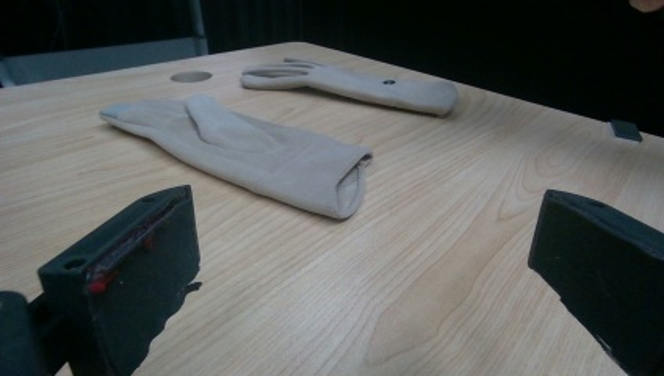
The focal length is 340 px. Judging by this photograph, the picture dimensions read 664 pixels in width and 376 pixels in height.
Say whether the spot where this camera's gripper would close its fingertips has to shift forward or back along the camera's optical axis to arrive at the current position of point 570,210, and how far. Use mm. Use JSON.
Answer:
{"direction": "back", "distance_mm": 37}

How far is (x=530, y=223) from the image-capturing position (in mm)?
209

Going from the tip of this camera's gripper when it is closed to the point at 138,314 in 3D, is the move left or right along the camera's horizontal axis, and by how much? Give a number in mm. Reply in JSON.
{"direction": "left", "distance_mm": 48}

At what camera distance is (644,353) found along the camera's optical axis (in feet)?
0.202

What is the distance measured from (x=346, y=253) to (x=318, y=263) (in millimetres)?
17

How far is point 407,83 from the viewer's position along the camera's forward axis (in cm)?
38.7

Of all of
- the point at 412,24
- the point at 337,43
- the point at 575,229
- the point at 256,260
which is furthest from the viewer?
the point at 337,43

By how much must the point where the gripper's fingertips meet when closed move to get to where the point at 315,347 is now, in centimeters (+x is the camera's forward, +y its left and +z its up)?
(2.4, 1.6, -5.7)

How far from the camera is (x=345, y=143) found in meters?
0.282

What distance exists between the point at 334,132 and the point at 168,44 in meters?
1.340

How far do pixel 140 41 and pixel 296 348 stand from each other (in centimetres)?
155.1

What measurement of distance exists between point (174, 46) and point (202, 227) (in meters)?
1.432

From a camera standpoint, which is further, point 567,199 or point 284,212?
point 284,212

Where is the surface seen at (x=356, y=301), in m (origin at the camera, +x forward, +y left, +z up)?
(0.157, -0.011, -0.052)

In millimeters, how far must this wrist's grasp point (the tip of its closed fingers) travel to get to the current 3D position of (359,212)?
102

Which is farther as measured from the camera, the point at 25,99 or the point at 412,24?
the point at 412,24

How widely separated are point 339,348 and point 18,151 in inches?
11.32

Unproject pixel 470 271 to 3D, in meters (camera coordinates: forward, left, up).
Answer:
(0.175, -0.071, -0.043)

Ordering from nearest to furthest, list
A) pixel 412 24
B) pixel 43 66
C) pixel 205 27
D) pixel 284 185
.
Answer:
pixel 284 185 → pixel 412 24 → pixel 43 66 → pixel 205 27

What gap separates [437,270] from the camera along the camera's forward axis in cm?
17.6

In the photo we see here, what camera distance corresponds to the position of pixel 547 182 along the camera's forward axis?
0.814 feet

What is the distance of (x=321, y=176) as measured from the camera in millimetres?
242

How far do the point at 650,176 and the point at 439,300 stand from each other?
228 mm

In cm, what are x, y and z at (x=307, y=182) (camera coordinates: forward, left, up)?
(23.5, 1.7, 0.4)

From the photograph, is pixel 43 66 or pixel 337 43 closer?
pixel 337 43

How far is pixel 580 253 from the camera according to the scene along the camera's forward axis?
0.243 feet

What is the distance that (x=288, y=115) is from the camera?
0.335 metres
